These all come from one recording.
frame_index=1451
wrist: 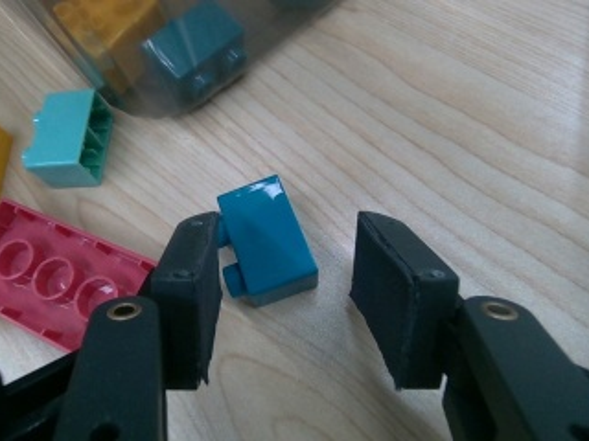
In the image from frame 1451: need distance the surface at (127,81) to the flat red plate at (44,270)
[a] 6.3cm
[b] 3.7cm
a
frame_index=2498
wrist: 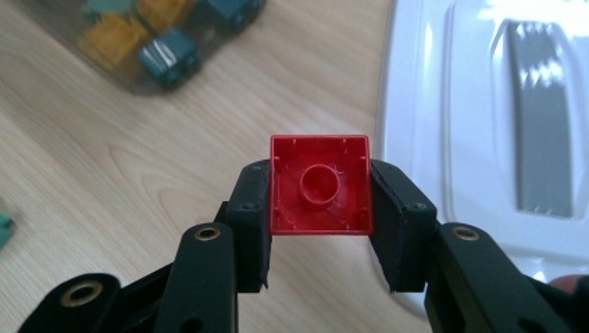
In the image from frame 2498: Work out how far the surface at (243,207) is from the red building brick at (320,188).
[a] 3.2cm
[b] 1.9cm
a
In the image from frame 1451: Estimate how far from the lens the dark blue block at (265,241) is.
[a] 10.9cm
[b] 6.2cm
a
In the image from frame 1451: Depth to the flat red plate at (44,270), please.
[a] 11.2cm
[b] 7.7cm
a
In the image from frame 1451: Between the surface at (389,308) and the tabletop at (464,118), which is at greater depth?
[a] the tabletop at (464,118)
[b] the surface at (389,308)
a
